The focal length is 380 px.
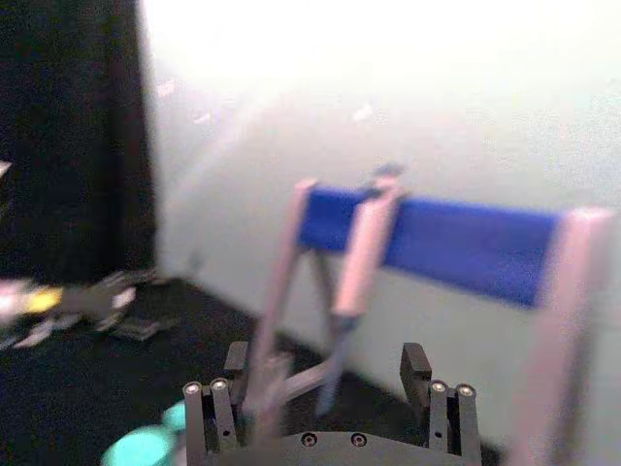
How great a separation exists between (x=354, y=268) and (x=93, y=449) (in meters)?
0.32

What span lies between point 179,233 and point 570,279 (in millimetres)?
865

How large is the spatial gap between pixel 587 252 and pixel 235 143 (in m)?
0.61

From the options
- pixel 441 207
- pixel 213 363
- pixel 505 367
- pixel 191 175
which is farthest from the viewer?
pixel 191 175

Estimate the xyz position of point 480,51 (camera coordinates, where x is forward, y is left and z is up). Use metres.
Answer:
(0.386, -0.176, 0.185)

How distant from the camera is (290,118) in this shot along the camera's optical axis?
0.61 m

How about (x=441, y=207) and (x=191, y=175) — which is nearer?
(x=441, y=207)

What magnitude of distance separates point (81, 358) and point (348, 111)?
1.720 feet

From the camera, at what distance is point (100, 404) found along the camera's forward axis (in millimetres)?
455

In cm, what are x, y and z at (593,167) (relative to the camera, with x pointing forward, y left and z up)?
(32.7, -24.7, 5.7)

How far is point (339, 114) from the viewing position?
21.05 inches

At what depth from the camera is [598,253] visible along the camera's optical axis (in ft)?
0.79

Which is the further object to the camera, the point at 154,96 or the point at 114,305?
the point at 154,96

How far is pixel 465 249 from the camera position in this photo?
29.8cm

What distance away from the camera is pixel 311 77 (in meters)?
0.56

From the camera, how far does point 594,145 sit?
325 millimetres

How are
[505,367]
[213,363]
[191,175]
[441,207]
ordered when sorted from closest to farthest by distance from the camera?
[441,207], [505,367], [213,363], [191,175]

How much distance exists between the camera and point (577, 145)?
0.33 meters

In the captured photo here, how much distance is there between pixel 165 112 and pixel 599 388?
963mm

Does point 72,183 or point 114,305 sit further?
point 72,183

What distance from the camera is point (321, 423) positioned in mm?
438

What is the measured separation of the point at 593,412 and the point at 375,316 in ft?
0.81

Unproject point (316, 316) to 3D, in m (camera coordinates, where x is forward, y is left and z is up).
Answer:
(0.614, -0.014, -0.134)
